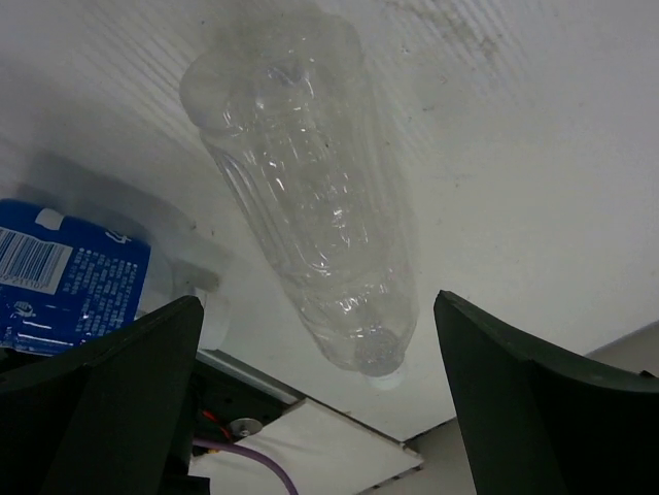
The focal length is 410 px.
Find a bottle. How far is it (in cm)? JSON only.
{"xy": [280, 102], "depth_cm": 18.1}
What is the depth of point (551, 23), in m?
0.171
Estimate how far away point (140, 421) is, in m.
0.103
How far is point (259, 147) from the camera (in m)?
0.194
